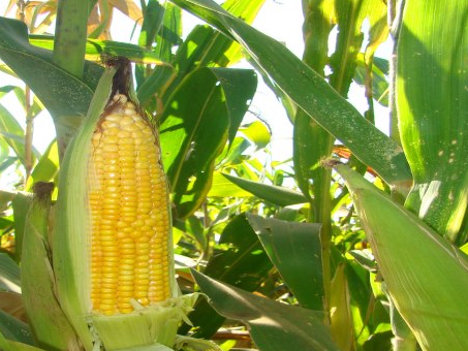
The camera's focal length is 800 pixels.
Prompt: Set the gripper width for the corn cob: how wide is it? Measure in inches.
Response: 1.9

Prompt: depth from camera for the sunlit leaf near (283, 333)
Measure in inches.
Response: 26.1

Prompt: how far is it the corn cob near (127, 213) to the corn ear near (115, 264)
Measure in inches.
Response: 1.3

